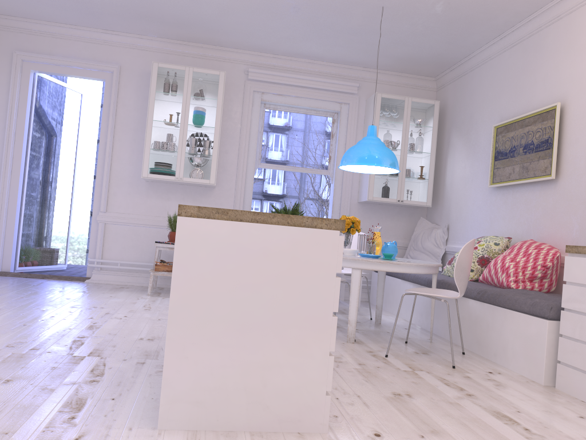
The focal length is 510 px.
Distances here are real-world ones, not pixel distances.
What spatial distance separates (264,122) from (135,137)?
157cm

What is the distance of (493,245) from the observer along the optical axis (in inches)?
179

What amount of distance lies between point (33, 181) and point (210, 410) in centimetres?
525

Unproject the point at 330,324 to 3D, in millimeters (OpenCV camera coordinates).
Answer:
(148, 412, 2004)

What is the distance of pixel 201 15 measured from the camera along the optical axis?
526cm

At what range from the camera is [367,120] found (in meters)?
6.36

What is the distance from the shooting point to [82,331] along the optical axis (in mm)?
3373

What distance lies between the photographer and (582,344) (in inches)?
110

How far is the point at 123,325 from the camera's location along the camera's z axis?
3664mm

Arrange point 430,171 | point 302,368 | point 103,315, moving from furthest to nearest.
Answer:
point 430,171, point 103,315, point 302,368

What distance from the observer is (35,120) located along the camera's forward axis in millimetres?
6121

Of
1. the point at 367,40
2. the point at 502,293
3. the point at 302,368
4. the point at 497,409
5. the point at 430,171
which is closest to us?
the point at 302,368

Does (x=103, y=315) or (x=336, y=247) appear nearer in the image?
(x=336, y=247)

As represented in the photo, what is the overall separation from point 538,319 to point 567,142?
5.65ft

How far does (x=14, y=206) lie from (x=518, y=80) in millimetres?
5567

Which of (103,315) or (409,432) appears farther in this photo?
(103,315)

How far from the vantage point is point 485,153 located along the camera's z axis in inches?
209

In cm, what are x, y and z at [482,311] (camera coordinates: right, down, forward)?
(139, 67, 374)

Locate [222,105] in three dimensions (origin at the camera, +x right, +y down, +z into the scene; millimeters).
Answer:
(-801, -1305, 5801)

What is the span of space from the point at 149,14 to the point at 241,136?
168cm

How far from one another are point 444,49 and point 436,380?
13.0 feet

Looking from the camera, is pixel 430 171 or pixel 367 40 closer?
pixel 367 40

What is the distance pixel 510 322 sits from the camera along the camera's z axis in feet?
11.1
